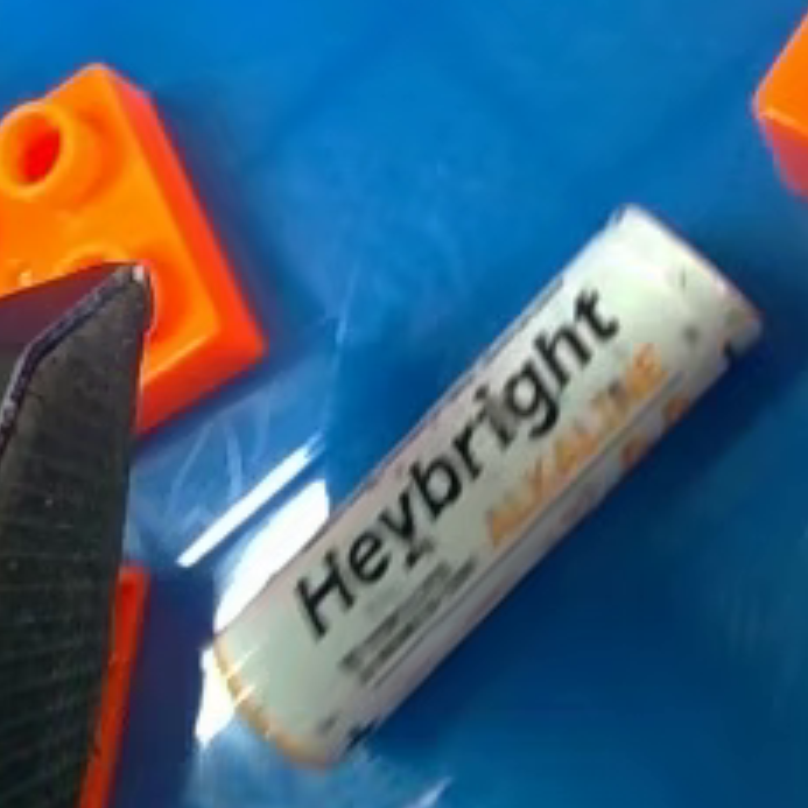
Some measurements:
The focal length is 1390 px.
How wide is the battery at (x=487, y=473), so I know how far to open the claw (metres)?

I'd say 0.014m.

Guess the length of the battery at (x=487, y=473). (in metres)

I'd guess 0.050m.

